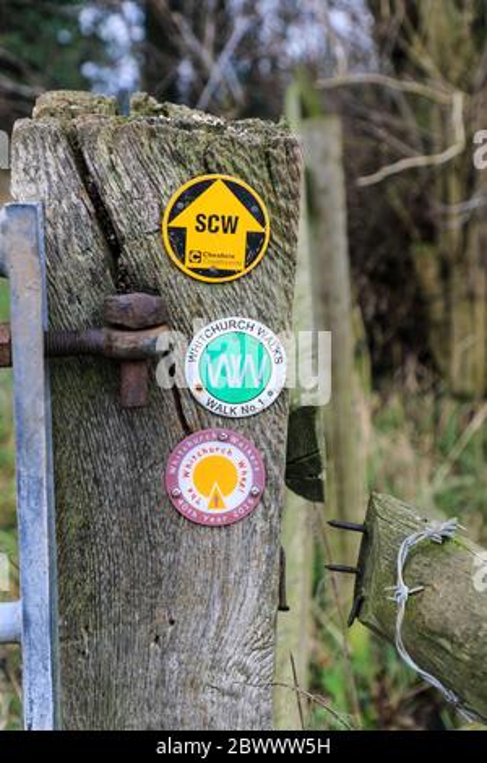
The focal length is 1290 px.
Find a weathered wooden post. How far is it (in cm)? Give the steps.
Location: (111, 458)
Edge pixels: (140, 98), (169, 726)
Size in pixels = √((169 − 140)² + (726 − 98)²) = 629 px
Real size ≈ 45.7 cm
Distance from the camera = focal length × real size / size in pixels = 1290 × 45.7 / 629 = 93.7 cm
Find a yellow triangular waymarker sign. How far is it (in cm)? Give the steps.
Location: (216, 228)
Edge pixels: (189, 273), (244, 184)
Size in pixels = √((244 − 189)² + (273 − 184)²) = 105 px
Real size ≈ 7.5 cm
Distance from the camera = focal length × real size / size in pixels = 1290 × 7.5 / 105 = 92.1 cm
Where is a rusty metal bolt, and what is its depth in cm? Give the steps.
Location: (133, 310)
Edge pixels: (104, 310), (164, 312)
Size in pixels = √((164 − 104)² + (312 − 310)²) = 60 px
Real size ≈ 4.2 cm
Distance from the camera = focal length × real size / size in pixels = 1290 × 4.2 / 60 = 90.3 cm
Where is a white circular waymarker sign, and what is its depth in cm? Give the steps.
Location: (236, 367)
Edge pixels: (187, 379), (284, 356)
Size in pixels = √((284 − 187)² + (379 − 356)²) = 100 px
Real size ≈ 7.2 cm
Distance from the camera = focal length × real size / size in pixels = 1290 × 7.2 / 100 = 92.9 cm
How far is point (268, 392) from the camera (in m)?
0.940
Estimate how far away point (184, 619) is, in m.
0.956
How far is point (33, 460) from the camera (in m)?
0.893
